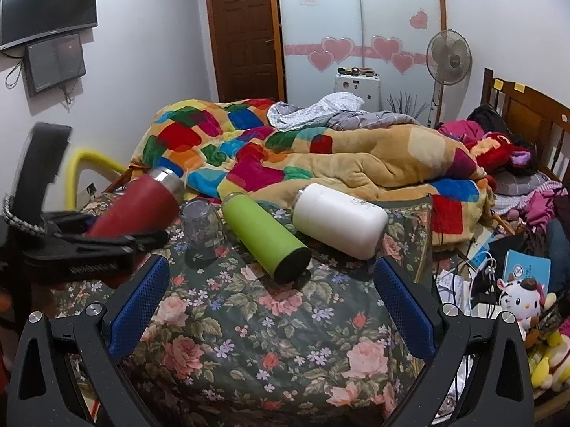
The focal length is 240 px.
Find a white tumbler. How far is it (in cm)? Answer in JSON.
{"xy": [352, 225], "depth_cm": 31.8}
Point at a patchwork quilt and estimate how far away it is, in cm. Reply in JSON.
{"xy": [225, 149], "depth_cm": 94.3}
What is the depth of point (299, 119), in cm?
106.5
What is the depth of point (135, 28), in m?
1.426
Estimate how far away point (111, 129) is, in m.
1.419
